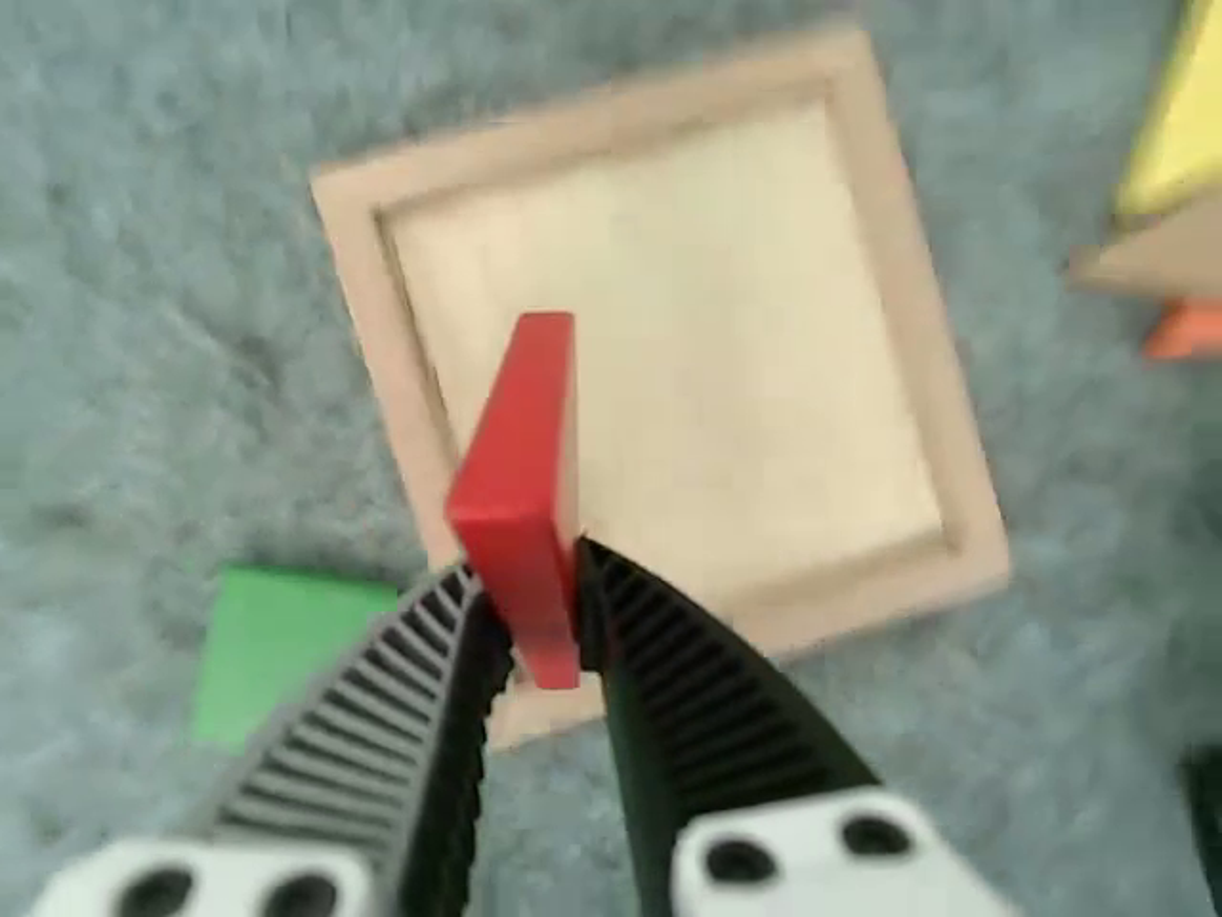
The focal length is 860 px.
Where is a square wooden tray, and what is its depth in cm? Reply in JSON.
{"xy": [907, 409], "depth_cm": 16.9}
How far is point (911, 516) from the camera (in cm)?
17.5
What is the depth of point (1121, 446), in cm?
17.1
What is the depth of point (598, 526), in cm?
17.1
